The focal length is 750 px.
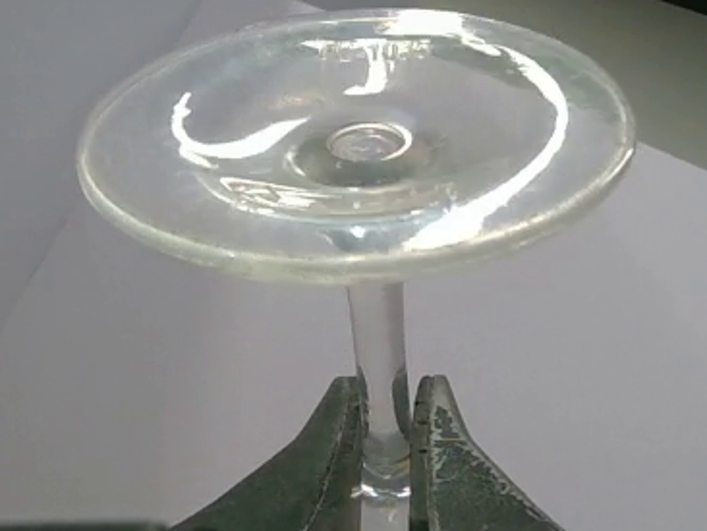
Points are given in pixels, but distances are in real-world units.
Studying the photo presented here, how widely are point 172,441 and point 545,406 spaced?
362 mm

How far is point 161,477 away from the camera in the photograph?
74.6 centimetres

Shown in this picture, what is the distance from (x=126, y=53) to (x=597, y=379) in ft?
1.946

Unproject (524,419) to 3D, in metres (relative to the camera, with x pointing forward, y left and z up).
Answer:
(0.683, -0.158, -0.143)

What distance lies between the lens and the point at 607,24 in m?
2.289

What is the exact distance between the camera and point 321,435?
4.33 inches

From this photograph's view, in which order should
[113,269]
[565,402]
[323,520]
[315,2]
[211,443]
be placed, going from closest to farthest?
[323,520] → [565,402] → [211,443] → [113,269] → [315,2]

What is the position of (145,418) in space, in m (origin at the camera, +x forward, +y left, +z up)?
(0.769, 0.204, -0.151)

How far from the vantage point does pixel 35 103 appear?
76.0 cm

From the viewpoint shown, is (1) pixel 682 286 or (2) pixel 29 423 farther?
(2) pixel 29 423

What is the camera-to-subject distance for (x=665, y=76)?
2191 millimetres

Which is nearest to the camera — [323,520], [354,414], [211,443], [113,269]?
[323,520]

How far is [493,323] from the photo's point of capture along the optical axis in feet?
2.351

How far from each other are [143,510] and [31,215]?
1.063 feet

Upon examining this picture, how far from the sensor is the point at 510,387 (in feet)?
2.280

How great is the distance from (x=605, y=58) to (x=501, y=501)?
2.395 m

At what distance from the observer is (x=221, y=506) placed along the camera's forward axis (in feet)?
0.282

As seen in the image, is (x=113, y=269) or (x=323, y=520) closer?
(x=323, y=520)

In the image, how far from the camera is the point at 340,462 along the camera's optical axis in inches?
3.88

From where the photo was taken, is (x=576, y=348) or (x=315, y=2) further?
(x=315, y=2)

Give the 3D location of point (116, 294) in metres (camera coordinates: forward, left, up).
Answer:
(0.816, 0.245, -0.030)

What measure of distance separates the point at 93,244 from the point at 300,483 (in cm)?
79.9

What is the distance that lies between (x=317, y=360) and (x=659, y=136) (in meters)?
1.746
